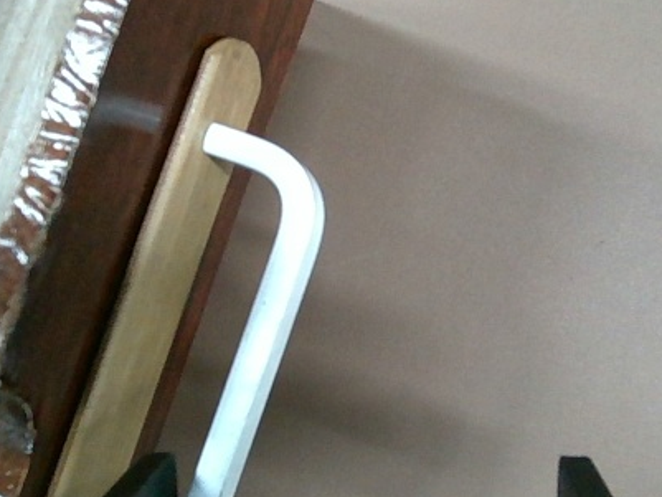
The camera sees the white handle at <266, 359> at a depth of 146 millimetres.
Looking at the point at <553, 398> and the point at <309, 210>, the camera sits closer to the point at <309, 210>.
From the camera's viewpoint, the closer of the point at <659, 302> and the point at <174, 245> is the point at <174, 245>.
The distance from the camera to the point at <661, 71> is 264 millimetres.
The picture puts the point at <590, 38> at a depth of 274 millimetres.
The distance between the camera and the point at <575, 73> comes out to 274 millimetres.
